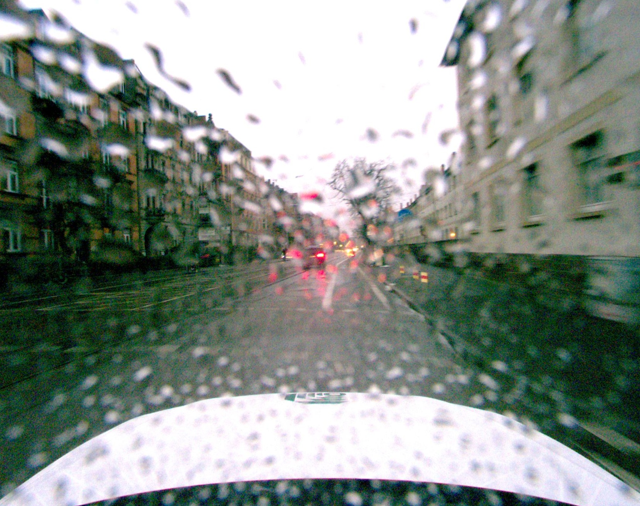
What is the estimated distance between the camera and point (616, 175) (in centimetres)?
619

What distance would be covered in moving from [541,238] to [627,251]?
330 cm

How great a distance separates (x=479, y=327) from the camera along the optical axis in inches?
284

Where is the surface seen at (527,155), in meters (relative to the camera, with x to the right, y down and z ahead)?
(5.81, -2.72, 10.72)

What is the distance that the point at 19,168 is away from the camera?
76.1ft

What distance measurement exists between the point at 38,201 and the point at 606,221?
29.8 m

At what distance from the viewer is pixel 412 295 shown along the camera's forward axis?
11.6 meters

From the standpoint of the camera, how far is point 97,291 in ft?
75.6

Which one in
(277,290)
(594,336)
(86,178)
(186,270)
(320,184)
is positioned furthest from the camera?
(320,184)

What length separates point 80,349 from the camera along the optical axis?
622 cm

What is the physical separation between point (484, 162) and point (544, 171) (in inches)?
191

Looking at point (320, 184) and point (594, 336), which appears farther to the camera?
point (320, 184)

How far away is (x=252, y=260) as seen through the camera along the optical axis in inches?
2019

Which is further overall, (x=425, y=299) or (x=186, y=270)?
(x=186, y=270)

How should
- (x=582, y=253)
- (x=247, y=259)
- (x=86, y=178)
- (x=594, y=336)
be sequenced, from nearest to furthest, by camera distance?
(x=594, y=336) → (x=582, y=253) → (x=86, y=178) → (x=247, y=259)

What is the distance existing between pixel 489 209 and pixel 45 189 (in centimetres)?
2337

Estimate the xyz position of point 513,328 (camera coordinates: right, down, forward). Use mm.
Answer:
(3437, 1322, 6809)

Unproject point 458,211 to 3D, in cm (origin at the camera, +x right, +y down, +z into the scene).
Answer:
(1609, -475, 4447)

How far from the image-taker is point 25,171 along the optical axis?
2213cm

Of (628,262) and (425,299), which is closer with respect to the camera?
(628,262)

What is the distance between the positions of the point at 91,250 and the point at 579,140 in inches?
1248

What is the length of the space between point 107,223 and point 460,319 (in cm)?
3056

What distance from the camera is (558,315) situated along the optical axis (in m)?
7.48
